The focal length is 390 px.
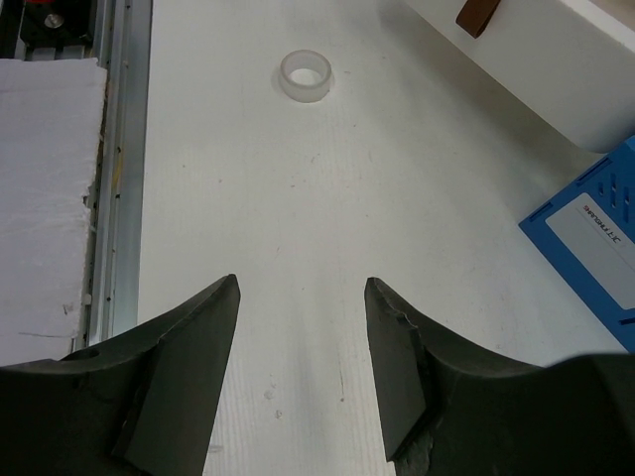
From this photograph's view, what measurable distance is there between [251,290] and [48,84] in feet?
0.988

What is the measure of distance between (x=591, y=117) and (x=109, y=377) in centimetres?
32.3

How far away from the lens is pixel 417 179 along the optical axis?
0.358m

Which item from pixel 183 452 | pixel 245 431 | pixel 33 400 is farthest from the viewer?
pixel 245 431

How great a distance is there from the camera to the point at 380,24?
0.427 m

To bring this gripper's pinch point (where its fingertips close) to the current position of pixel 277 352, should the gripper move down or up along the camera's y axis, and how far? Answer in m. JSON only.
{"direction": "down", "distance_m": 0.067}

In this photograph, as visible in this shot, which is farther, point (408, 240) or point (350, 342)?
point (408, 240)

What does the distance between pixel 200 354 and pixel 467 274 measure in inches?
10.77

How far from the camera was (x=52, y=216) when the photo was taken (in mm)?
333

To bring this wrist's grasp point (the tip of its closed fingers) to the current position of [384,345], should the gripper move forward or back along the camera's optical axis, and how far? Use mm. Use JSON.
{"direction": "back", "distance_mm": 38}

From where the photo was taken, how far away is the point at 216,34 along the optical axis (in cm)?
41.6

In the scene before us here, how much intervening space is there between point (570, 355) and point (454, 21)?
281mm

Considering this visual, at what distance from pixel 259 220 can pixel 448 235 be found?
166 mm

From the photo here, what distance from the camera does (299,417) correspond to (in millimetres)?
284

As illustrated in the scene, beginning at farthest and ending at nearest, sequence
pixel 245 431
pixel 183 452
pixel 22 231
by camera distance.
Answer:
pixel 22 231
pixel 245 431
pixel 183 452

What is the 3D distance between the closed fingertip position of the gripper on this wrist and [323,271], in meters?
0.176

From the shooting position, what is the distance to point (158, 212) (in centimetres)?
34.0

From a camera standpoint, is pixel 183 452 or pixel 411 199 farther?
pixel 411 199

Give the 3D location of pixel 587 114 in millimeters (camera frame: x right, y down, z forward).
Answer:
(188, -90, 267)

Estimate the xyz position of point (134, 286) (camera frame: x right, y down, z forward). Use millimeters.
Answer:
(-151, 35, 318)

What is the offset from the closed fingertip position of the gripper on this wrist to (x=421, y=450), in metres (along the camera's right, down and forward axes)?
(0.026, 0.024, -0.074)

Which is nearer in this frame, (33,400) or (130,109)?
(33,400)

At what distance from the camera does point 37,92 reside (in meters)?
0.381

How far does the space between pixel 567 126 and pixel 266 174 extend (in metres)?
0.244

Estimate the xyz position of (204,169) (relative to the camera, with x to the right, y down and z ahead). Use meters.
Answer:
(-0.104, -0.069, 0.356)

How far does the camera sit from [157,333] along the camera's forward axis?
0.090 metres

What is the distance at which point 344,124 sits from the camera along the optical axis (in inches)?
14.88
